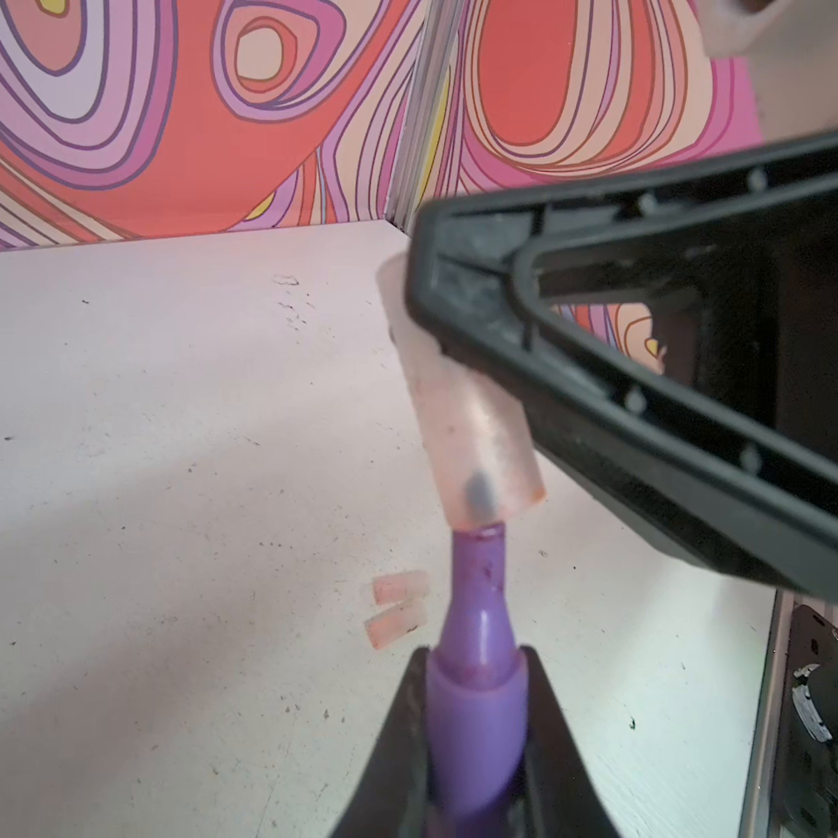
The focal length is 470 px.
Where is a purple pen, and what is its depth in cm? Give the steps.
Location: (475, 665)
Endpoints: (427, 676), (527, 678)
Span in pixels = √((527 − 427)² + (678 − 676)²) = 100 px
Real span ≈ 1.4 cm
Depth = focal length × real span / span in pixels = 470 × 1.4 / 100 = 6.6 cm
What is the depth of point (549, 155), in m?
0.668
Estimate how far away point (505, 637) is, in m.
0.065
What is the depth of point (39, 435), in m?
0.313
